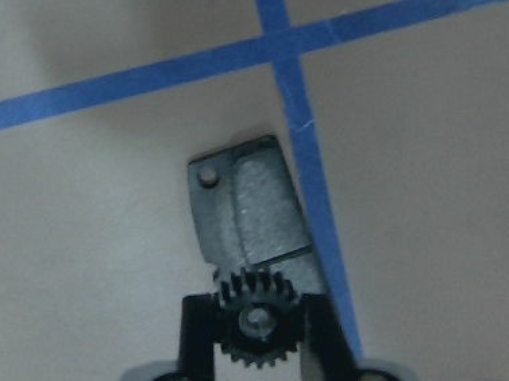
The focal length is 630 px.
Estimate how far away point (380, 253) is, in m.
0.25
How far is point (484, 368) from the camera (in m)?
0.27
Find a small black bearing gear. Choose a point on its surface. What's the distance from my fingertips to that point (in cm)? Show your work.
Where the fingertips would meet: at (256, 333), depth ≈ 16.0 cm
Small black bearing gear: at (259, 301), depth ≈ 15.2 cm
Ahead = object depth - fingertip depth = 15.2 - 16.0 = -0.8 cm
Right of the fingertips ≈ 0.0 cm
Down from the fingertips ≈ -1.1 cm
Total distance = √(ahead² + right² + down²) = √((-0.8)² + 0.0² + (-1.1)²) = 1.4 cm
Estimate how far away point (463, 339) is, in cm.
26.5
